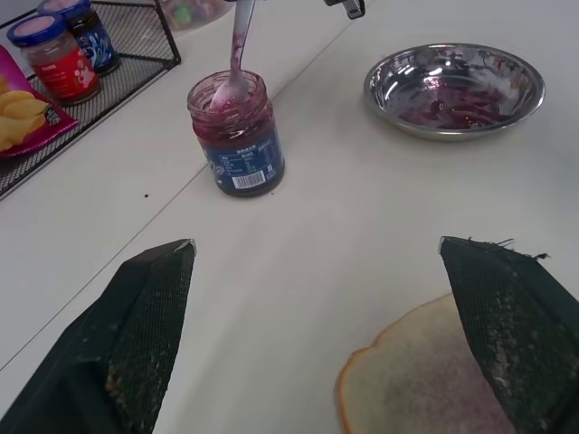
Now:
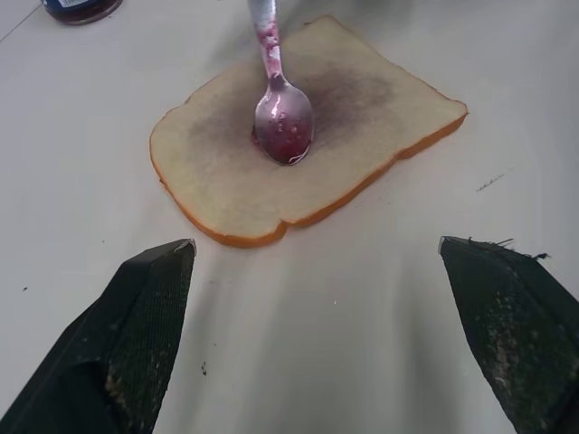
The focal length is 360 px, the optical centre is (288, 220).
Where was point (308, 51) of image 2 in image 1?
hidden
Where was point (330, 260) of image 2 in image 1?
out of view
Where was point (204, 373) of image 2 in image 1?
out of view
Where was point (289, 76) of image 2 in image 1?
hidden
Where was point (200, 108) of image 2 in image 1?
[389, 362]
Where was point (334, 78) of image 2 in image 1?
hidden
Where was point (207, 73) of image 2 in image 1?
[382, 297]
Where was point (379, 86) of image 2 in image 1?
out of view
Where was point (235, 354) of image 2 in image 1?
out of view
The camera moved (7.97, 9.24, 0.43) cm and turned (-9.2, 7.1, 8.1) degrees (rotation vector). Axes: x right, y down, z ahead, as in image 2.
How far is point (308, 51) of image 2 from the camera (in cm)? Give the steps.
Match in image 1: hidden, so can't triangulate
Estimated depth ≈ 19.8 cm
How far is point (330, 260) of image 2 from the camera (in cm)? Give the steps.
Match in image 1: out of view, so can't triangulate
Estimated depth ≈ 14.5 cm
